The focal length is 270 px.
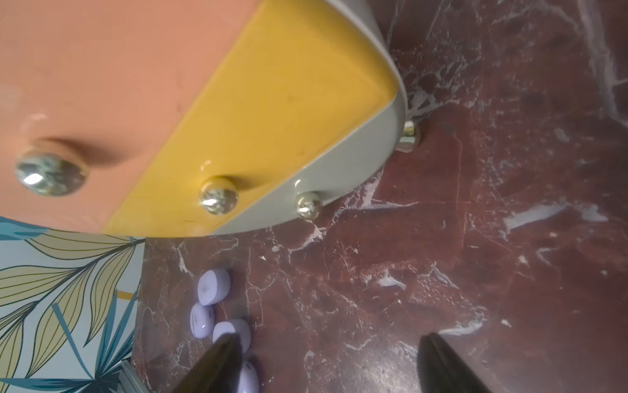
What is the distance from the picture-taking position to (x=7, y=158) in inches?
4.65

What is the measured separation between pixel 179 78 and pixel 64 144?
5.9 cm

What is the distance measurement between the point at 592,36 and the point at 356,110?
0.164 metres

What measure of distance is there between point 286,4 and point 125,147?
0.091 m

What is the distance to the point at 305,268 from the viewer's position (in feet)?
1.011

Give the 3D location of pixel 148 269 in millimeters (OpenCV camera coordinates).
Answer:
(-375, 154, 651)

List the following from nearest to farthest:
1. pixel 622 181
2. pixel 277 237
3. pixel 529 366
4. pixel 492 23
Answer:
1. pixel 622 181
2. pixel 529 366
3. pixel 492 23
4. pixel 277 237

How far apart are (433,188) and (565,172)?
8.1cm

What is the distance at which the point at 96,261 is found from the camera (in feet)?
2.213

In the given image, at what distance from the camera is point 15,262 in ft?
1.911

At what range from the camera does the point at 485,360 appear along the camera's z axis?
183mm

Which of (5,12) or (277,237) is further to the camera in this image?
(277,237)

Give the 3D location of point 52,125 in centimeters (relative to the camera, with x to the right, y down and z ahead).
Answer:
(-9.6, -2.5, 10.5)

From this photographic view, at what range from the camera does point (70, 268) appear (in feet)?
2.103

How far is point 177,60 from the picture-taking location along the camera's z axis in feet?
0.293

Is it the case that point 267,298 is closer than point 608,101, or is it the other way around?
point 608,101

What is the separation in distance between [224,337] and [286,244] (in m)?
0.245

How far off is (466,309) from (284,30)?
0.664ft

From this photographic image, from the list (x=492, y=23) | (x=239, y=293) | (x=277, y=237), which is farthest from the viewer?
(x=239, y=293)

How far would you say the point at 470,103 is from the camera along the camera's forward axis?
203 millimetres

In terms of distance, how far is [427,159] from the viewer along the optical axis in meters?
0.222

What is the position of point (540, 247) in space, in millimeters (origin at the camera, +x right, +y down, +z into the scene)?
(143, 30, 167)

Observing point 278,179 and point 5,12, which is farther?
point 278,179
